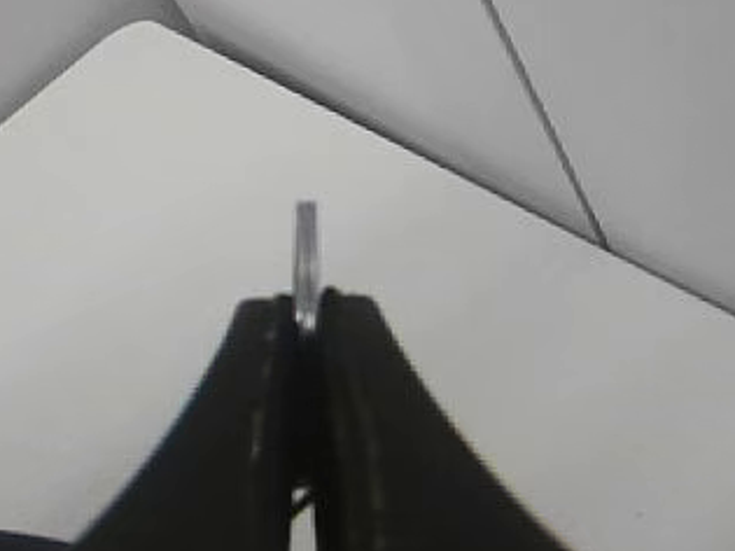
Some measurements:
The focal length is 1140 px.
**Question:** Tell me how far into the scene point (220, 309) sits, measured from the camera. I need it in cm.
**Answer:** 49 cm

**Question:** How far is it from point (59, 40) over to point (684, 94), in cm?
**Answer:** 52 cm

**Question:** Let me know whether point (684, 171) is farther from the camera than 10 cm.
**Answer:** Yes

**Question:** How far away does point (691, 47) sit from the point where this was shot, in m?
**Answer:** 0.28 m

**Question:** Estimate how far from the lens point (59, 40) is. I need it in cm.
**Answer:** 72 cm

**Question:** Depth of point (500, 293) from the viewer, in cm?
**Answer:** 42 cm

